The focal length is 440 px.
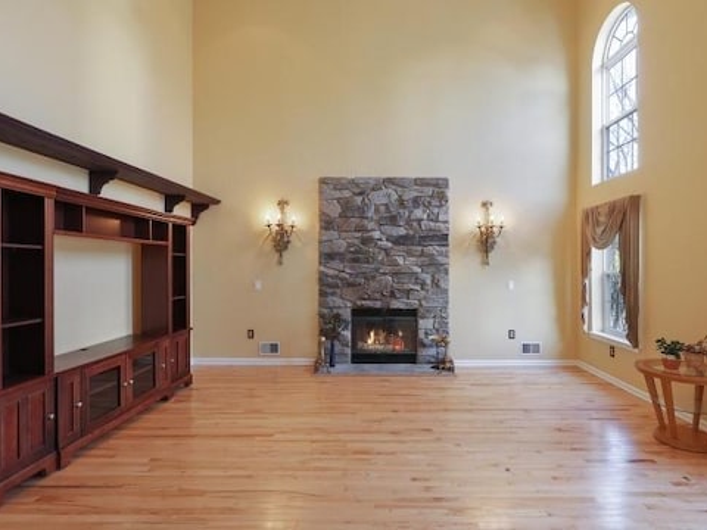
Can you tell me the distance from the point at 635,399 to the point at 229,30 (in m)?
6.75

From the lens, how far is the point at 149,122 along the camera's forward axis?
5.11 metres

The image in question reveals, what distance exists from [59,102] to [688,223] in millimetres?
5396

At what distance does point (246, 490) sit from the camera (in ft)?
9.13

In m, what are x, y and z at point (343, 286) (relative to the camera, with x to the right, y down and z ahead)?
(-0.12, 0.29, 6.11)

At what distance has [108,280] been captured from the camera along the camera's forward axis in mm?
4485

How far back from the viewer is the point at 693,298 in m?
3.73

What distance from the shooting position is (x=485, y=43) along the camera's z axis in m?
6.01

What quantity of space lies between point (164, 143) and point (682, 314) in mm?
5804

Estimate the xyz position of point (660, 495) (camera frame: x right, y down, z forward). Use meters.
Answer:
(1.87, 1.40, 2.61)

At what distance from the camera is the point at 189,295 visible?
203 inches

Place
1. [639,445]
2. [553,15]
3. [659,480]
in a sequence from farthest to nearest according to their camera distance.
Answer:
1. [553,15]
2. [639,445]
3. [659,480]

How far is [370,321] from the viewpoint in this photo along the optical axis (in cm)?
616

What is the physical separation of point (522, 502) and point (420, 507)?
607mm

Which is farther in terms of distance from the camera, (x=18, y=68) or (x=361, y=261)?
(x=361, y=261)

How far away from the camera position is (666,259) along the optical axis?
4.09 m

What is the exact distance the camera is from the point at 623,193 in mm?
4820

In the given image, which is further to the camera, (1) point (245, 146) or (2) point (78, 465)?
(1) point (245, 146)

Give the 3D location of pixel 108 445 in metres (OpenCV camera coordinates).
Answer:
(-1.88, 1.39, 3.51)

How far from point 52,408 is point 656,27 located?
6119 millimetres

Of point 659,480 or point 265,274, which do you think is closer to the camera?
point 659,480

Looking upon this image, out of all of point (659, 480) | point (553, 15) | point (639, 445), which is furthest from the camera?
point (553, 15)

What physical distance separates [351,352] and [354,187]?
2.27 metres
